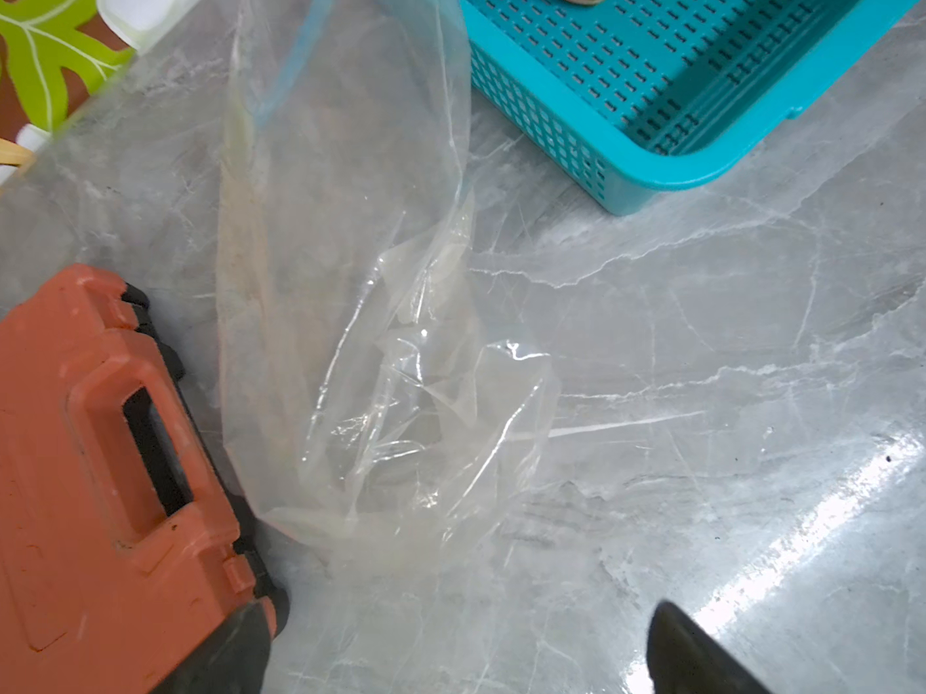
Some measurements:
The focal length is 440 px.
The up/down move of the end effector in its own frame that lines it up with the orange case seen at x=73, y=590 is 5.0 inches down.
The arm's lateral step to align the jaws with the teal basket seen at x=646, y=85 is 5.1 inches right.
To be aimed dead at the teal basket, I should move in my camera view up.
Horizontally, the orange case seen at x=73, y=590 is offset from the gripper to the left.
